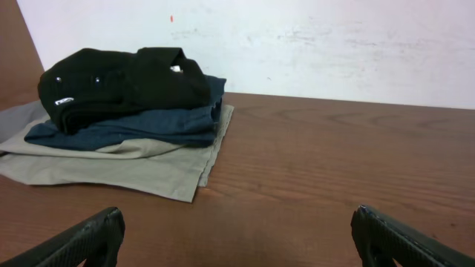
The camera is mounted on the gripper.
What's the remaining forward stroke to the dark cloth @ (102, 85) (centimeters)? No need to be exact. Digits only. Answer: 27
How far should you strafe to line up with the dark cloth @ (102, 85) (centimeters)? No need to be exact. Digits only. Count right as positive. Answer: -20
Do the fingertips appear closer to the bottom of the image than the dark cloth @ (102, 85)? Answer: yes
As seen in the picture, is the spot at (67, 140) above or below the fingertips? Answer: above
